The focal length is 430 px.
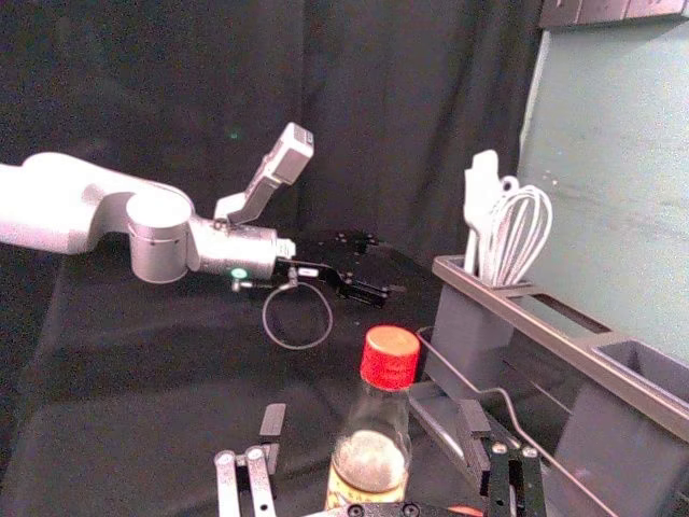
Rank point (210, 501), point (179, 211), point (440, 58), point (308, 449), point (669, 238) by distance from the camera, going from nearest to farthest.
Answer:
1. point (210, 501)
2. point (308, 449)
3. point (179, 211)
4. point (669, 238)
5. point (440, 58)

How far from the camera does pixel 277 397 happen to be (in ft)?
1.397

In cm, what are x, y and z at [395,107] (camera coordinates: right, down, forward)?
(10.7, -31.6, 87.8)

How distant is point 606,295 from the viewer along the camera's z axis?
0.811 meters

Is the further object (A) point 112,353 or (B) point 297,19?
(B) point 297,19

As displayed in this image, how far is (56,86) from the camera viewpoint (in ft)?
2.289

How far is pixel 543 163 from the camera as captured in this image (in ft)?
2.973

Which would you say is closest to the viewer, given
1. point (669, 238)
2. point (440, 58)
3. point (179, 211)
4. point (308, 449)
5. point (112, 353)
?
point (308, 449)

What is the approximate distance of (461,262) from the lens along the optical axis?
1.316 feet

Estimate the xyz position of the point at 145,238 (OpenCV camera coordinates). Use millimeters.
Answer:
(-191, -20, 408)

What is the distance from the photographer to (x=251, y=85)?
772 millimetres

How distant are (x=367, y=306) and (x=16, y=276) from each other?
648 mm

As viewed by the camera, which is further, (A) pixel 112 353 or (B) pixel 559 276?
(B) pixel 559 276

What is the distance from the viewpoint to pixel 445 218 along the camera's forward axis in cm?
100.3

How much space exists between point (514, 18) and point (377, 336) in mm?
869

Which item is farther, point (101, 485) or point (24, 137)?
point (24, 137)

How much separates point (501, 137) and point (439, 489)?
0.776m

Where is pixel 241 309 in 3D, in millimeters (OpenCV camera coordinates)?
(-138, 68, 574)

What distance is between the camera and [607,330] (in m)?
0.299

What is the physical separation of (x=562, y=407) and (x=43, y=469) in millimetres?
500

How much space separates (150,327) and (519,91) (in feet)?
2.742

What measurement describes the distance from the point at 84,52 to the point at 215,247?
1.683 ft

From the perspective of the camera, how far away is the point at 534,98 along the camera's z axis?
905mm
